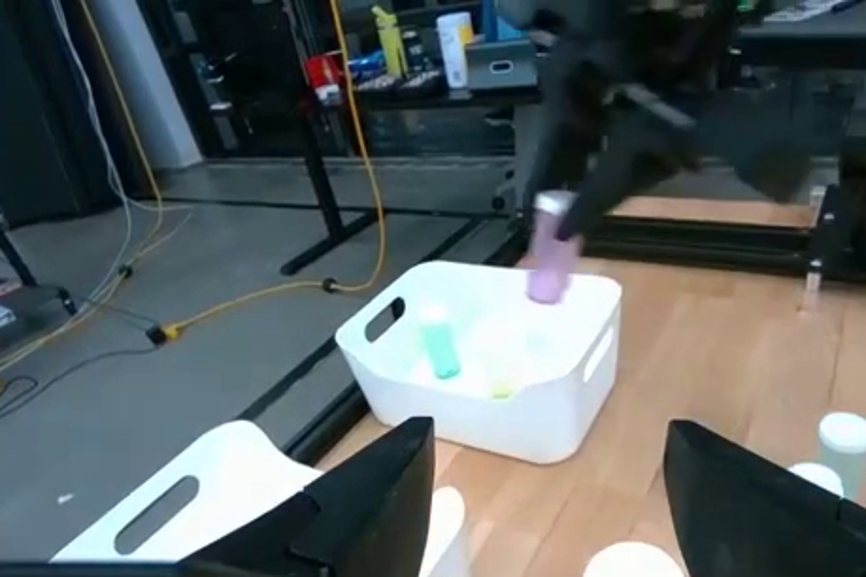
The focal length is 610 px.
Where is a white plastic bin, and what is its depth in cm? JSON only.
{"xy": [593, 359], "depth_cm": 43.5}
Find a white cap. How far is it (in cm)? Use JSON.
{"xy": [555, 202], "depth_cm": 34.1}
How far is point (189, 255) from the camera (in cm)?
345.4
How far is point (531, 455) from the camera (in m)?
0.438
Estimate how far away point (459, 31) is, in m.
2.065
